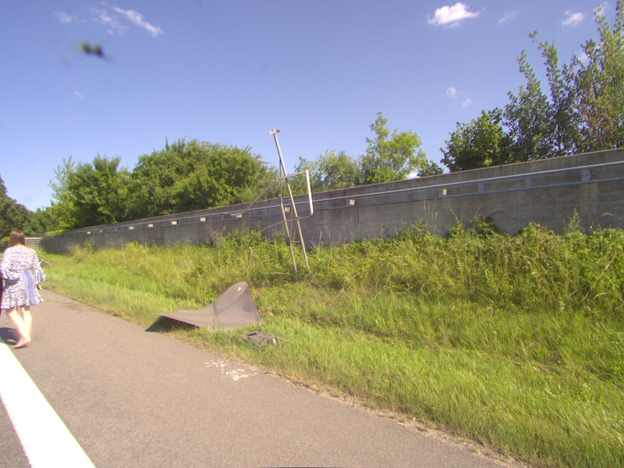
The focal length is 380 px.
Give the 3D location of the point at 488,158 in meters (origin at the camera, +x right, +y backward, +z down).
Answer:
(4.06, -8.99, -1.66)

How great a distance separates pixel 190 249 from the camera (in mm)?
14922

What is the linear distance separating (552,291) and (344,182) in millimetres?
6828

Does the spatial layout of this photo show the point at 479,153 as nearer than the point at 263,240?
Yes

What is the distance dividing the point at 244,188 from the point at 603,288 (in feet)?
45.6

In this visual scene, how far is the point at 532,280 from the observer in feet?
20.4

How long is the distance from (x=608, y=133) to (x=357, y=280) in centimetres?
594

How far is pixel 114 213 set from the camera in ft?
84.8

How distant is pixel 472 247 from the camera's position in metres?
7.16

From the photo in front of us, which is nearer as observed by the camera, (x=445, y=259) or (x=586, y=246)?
(x=586, y=246)

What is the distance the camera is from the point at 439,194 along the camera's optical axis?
8.55 metres

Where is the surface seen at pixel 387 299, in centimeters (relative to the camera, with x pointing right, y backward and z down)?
(144, -742, 122)

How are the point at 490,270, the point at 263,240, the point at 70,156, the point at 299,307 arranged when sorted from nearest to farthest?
the point at 490,270
the point at 299,307
the point at 263,240
the point at 70,156

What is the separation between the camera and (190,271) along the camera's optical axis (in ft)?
41.2

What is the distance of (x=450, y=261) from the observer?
7.32 m

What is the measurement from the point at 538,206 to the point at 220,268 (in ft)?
28.4

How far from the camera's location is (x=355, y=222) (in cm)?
1015

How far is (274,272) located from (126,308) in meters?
3.67

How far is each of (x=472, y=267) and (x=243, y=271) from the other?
6467 mm

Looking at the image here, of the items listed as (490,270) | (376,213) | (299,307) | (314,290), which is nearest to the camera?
(490,270)

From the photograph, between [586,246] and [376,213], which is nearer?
[586,246]

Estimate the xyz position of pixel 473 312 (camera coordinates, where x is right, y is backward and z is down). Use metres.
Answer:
(2.65, -6.37, 1.24)

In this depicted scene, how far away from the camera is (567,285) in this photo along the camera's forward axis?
594 cm
